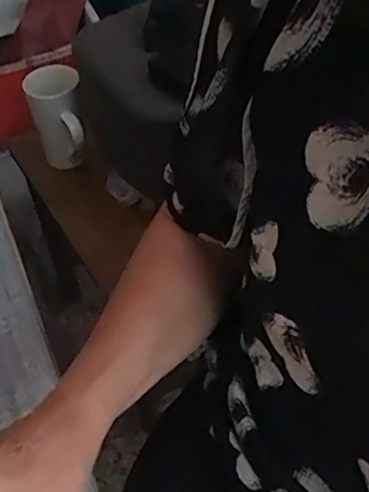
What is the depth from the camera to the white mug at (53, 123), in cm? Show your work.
Edges: (44, 65), (77, 166)
Actual size across the view ~ 17.5 cm
Size in the image = sqrt((77 - 44)**2 + (166 - 65)**2) = 106 px
Focal length ~ 570 px
Depth = focal length * actual size / size in the image = 570 * 17.5 / 106 = 94.1 cm
